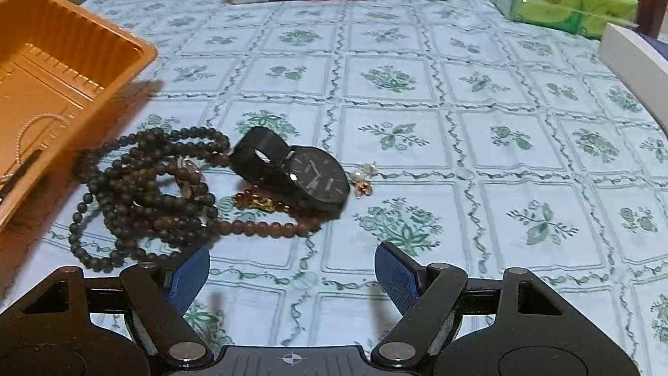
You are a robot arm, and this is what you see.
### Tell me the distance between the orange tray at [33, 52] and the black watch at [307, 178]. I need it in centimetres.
As the crow flies, the orange tray at [33, 52] to the black watch at [307, 178] is 35 centimetres.

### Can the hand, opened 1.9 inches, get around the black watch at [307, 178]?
Yep.

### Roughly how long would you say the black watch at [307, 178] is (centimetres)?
The real-world length of the black watch at [307, 178] comes to approximately 7 centimetres.

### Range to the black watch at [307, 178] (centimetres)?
The estimated depth of the black watch at [307, 178] from the camera is 21 centimetres.

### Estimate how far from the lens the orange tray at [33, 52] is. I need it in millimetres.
The camera sees the orange tray at [33, 52] at a depth of 316 millimetres.

